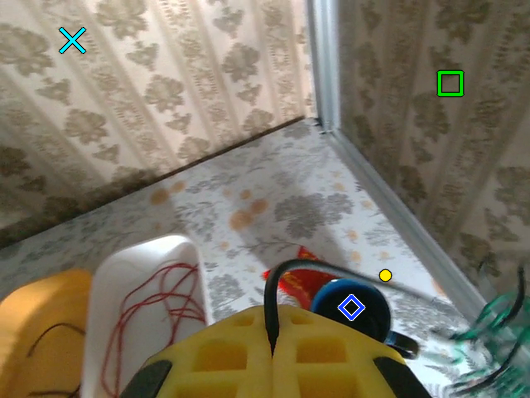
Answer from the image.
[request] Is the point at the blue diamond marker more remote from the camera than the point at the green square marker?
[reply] yep
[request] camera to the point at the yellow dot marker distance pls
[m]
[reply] 0.46 metres.
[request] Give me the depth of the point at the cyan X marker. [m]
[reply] The depth is 0.44 metres.
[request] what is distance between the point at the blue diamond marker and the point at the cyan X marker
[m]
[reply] That's roughly 0.53 metres.
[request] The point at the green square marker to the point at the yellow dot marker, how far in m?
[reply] Around 0.26 metres, point to point.
